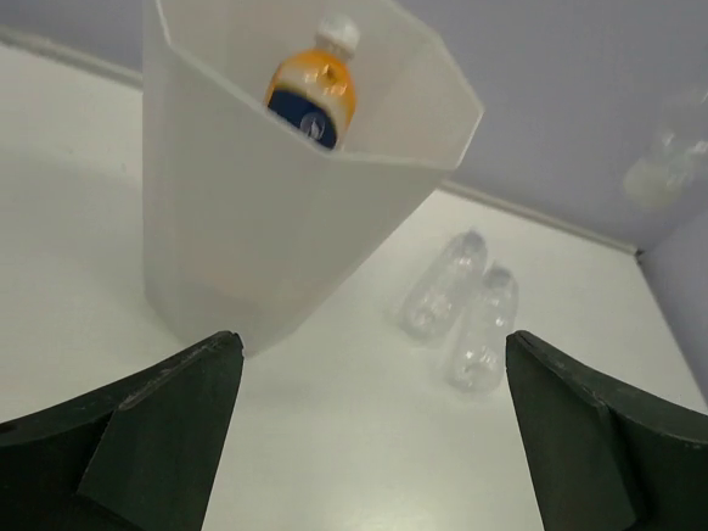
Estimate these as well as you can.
Answer true or false: in the wrist camera view, the gripper is to the left of the orange bottle at 312,94.
False
In the unaltered camera image, is the orange bottle at 312,94 to the left or right of the gripper?
Left
